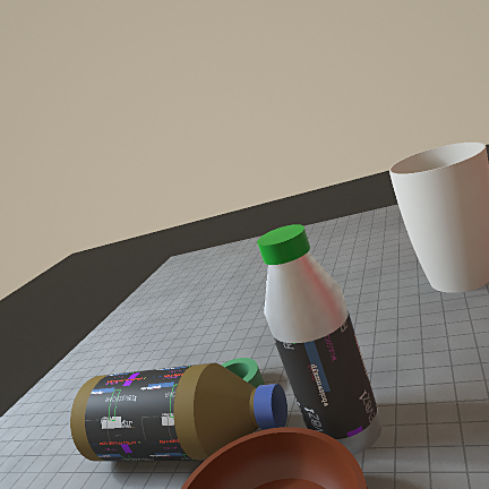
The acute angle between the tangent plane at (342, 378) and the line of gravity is 0 deg.
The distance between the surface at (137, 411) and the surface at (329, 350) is 14.9 centimetres.
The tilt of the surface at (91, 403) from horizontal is 32 deg.
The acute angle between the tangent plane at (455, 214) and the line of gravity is 4 deg.
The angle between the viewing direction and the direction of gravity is 73 deg.
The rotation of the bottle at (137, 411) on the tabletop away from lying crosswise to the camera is 18 deg.
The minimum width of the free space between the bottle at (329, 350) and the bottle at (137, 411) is 1.0 centimetres.
